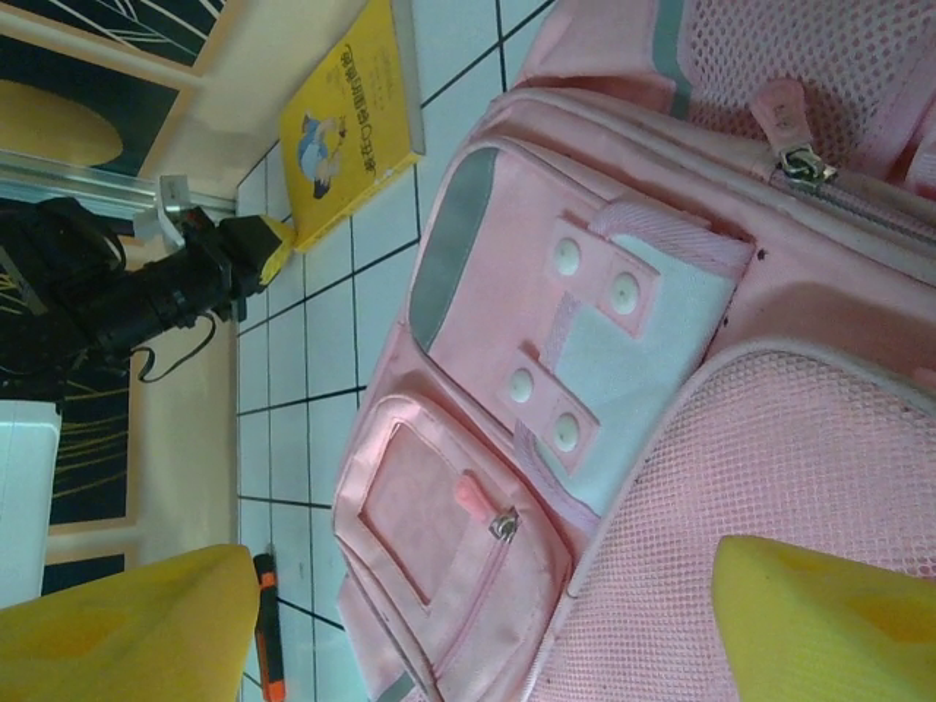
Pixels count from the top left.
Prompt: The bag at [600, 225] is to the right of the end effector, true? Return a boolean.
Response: true

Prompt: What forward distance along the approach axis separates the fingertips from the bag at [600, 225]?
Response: 6 inches

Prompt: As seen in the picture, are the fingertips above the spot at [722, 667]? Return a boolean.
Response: true

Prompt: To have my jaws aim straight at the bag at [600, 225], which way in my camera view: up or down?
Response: up

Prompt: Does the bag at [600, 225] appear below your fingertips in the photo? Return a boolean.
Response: false

